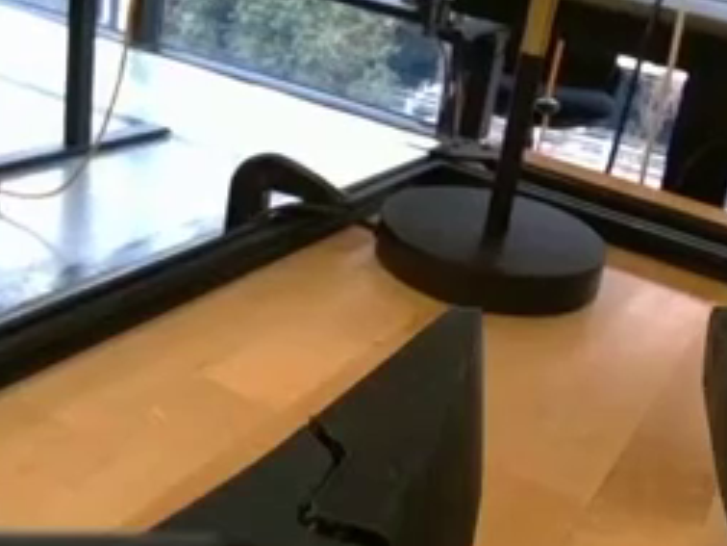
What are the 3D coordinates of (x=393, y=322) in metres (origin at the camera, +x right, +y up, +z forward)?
(0.019, -0.027, 0.528)

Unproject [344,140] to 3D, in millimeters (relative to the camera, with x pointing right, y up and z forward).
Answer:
(-58, 482, 3381)

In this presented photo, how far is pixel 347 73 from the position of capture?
3532mm

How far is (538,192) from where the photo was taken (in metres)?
0.721

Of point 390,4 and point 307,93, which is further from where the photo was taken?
point 307,93

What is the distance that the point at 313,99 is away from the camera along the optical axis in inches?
144.00

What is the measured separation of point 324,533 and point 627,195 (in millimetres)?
706

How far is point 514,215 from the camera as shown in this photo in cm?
63.5

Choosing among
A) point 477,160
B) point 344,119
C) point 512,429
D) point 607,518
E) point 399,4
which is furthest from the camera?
point 344,119

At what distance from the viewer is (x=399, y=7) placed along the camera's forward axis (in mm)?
1958

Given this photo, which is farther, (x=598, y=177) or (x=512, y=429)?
(x=598, y=177)

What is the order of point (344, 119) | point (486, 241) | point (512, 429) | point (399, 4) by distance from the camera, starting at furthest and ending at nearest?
point (344, 119) → point (399, 4) → point (486, 241) → point (512, 429)

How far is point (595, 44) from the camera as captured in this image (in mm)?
988

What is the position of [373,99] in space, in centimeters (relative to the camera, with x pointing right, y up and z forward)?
(4.6, 65.7, 351.6)

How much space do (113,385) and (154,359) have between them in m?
0.029

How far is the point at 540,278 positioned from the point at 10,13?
4.251 meters

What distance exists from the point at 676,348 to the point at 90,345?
323 mm

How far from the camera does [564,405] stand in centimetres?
47.2

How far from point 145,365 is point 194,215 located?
87.91 inches

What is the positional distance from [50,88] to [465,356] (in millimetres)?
3580

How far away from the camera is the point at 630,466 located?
43.3 centimetres

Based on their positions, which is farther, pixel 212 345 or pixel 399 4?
pixel 399 4

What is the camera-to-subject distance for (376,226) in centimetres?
60.4
